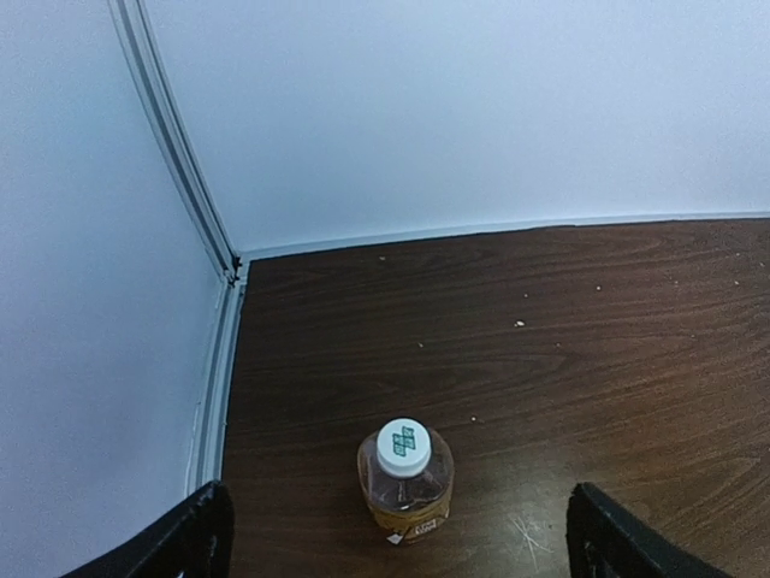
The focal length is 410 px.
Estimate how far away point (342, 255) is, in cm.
58.6
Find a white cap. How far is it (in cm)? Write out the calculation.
Position in the image: (404, 438)
Endpoints: (377, 448), (431, 448)
Size in the image = 431 - 377 = 54 px
Real size: about 3.0 cm
Depth = focal length * real size / size in the image = 410 * 3.0 / 54 = 22.8 cm
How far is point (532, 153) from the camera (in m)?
0.534
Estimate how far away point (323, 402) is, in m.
0.435
